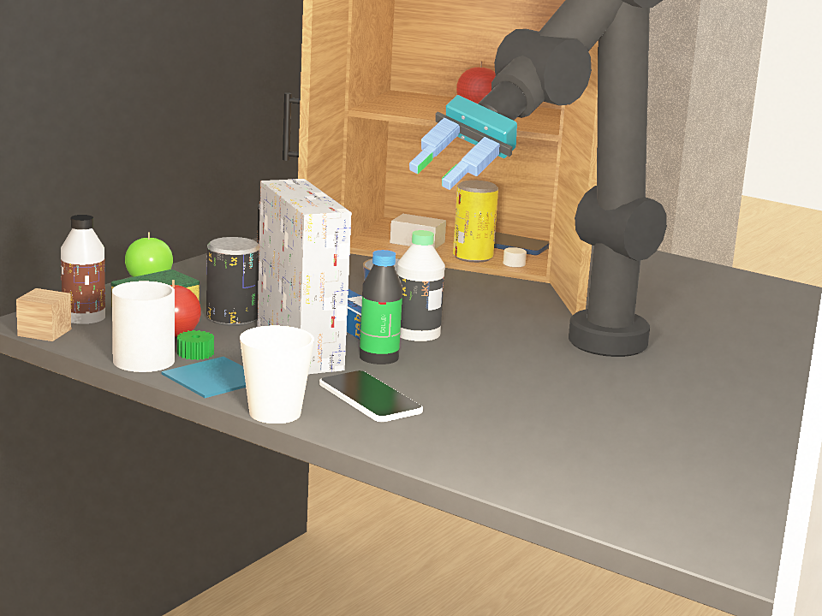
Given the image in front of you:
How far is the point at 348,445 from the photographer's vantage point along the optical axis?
1661mm

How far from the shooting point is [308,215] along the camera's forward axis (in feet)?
5.868

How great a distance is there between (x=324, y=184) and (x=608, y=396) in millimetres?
643

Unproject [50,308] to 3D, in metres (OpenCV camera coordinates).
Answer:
(-0.475, 0.001, 1.908)

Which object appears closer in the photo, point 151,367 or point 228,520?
point 151,367

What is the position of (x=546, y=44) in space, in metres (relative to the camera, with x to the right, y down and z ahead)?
(0.170, -0.331, 1.815)

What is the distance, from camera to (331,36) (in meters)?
2.191

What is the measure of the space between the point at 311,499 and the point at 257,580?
38.7 centimetres

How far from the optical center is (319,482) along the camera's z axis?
3385mm

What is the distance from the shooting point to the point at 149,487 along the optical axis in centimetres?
267.8

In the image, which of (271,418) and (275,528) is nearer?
(271,418)

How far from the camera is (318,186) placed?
2.227 m

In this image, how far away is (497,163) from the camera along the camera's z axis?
247.0cm

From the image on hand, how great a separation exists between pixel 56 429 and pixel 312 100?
2.445ft

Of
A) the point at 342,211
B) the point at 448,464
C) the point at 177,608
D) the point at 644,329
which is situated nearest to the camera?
the point at 448,464

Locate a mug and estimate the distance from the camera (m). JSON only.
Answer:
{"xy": [143, 326], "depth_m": 1.818}

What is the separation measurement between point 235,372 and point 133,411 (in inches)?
31.69

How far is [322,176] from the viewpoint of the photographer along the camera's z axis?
2240mm

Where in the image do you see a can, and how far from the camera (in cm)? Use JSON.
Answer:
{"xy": [475, 221], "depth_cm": 230.8}
